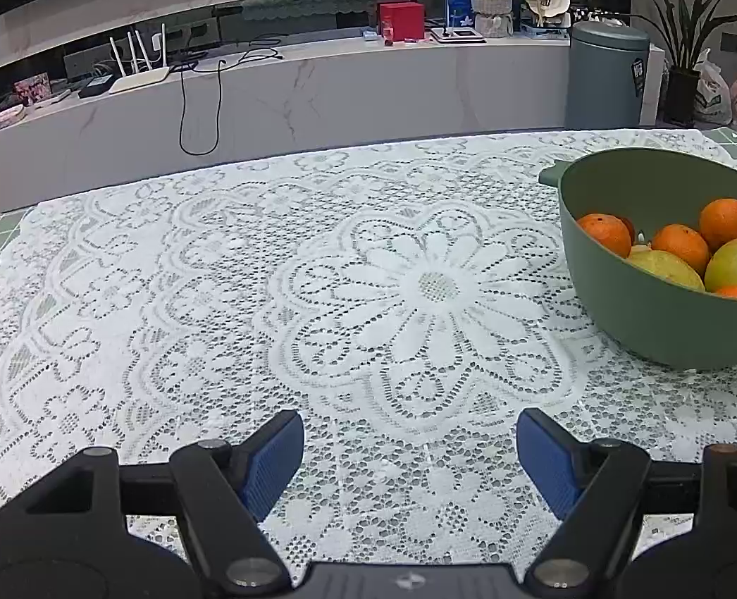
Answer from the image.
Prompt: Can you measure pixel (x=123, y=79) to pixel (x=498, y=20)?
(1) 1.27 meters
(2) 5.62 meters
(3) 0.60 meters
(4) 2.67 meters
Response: (1) 1.27 meters

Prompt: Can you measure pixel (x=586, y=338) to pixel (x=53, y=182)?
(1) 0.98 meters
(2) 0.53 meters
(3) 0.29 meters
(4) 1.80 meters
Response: (4) 1.80 meters

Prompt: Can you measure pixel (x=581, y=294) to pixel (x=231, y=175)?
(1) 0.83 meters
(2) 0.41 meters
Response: (2) 0.41 meters

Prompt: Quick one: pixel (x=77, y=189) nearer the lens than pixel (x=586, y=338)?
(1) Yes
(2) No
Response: (2) No

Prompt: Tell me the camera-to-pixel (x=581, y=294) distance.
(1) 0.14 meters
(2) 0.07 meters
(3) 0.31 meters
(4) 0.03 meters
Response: (3) 0.31 meters

